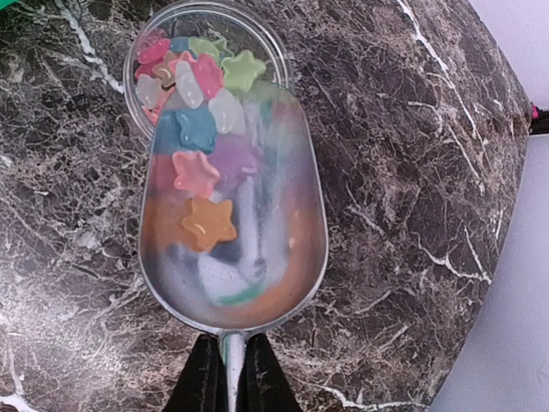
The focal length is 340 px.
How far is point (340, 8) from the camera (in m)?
0.257
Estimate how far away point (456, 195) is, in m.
0.305
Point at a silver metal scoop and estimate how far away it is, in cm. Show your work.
Pixel: (233, 289)
Endpoints: (141, 264), (326, 235)
Span in the image = √((326 − 141)² + (264 − 235)²) = 187 px
Physical span ≈ 5.8 cm
Distance = focal length × physical span / span in the image = 340 × 5.8 / 187 = 10.5 cm
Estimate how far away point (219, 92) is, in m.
0.128
